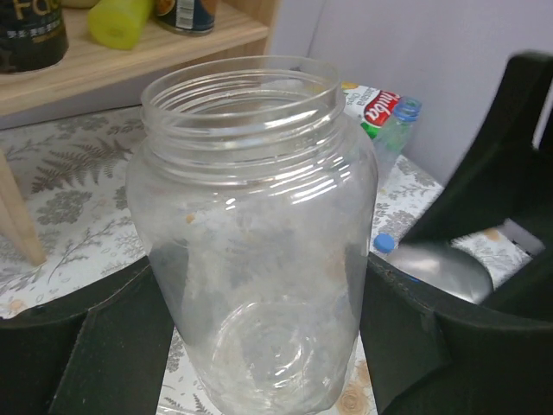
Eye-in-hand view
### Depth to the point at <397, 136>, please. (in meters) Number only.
0.446

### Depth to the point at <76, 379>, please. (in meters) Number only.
0.068

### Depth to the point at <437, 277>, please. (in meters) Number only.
0.171

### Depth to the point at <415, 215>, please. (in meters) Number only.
0.629

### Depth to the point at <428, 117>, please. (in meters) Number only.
0.739

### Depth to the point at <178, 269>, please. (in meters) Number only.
0.085

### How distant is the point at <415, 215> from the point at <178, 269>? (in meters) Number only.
0.618

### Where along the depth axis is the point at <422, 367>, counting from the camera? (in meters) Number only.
0.077

